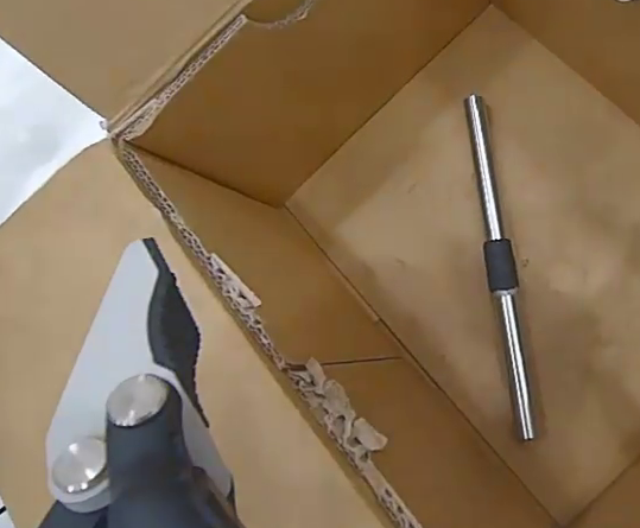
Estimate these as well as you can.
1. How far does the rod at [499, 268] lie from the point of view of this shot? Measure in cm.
Looks like 35.5 centimeters.
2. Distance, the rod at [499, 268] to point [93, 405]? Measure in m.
Around 0.289 meters, point to point.
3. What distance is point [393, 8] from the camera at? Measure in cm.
Around 34.3 centimeters.
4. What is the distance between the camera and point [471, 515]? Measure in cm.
Around 27.6 centimeters.
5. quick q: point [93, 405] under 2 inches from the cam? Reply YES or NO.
NO
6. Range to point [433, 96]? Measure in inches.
It's about 16.1 inches away.
